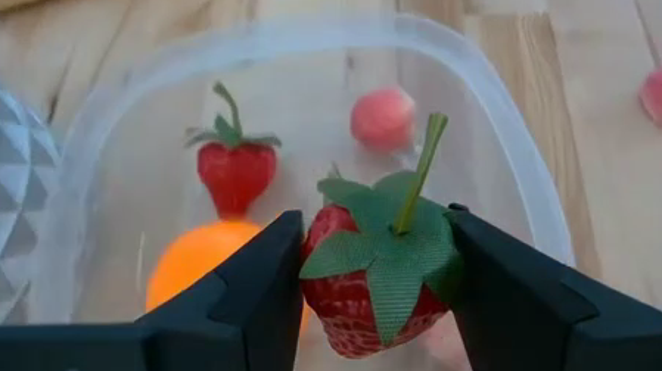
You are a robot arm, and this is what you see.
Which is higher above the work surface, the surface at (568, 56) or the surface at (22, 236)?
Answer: surface at (22, 236)
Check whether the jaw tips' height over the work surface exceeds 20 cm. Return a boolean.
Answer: false
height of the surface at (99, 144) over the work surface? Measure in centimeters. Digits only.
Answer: 4.1
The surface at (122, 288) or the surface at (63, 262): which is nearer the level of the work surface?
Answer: surface at (122, 288)
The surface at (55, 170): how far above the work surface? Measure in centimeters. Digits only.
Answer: 4.1
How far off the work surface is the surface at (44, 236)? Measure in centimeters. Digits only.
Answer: 4.2
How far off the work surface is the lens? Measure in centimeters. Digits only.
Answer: 19.7
